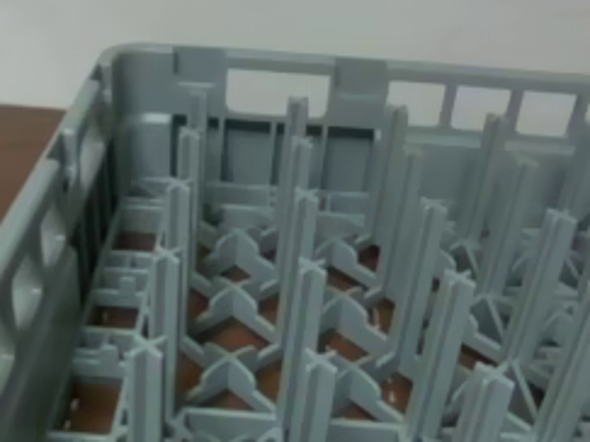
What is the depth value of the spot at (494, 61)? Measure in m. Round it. About 0.61 metres.
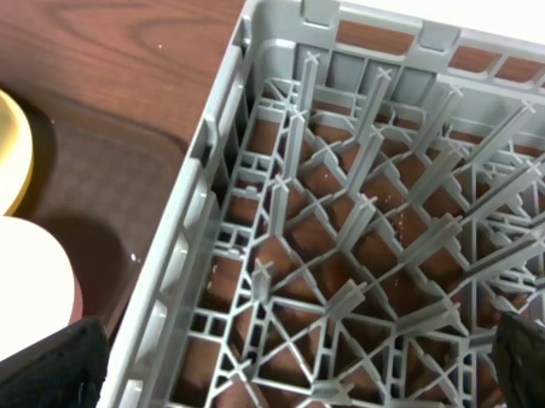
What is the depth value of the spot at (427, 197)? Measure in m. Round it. About 0.32 metres.
